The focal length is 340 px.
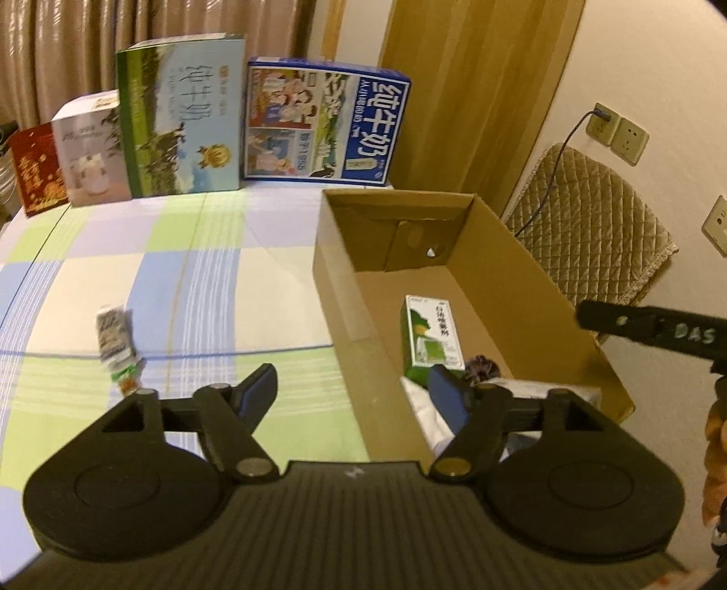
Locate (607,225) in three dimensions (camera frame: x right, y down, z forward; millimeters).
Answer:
(550, -138, 581)

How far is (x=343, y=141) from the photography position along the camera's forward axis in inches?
22.75

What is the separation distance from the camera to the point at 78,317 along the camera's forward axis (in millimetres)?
325

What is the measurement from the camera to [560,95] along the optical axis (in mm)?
681

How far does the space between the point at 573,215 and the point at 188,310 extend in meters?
0.80

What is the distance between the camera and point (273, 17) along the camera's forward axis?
1.00 m

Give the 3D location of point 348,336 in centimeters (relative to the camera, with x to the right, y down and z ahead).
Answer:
(-0.6, 4.4, 31.1)

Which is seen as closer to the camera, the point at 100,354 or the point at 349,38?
the point at 100,354

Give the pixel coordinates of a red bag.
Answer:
(36,170)

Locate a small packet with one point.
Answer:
(116, 341)

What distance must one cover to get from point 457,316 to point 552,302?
148 millimetres

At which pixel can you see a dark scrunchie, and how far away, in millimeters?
(484, 368), 348 millimeters

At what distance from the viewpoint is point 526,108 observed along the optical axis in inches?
28.13

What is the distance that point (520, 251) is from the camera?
1.196 ft

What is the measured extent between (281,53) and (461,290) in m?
1.25

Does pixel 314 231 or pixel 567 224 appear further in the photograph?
pixel 567 224

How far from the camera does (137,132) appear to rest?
41.9cm

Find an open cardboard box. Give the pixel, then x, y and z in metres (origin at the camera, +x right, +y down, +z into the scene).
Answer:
[346, 291], at (-0.008, 0.002, 0.303)

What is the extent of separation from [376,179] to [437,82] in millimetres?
264

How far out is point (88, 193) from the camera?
449 mm

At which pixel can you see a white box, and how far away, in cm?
(91,150), 40.1 cm
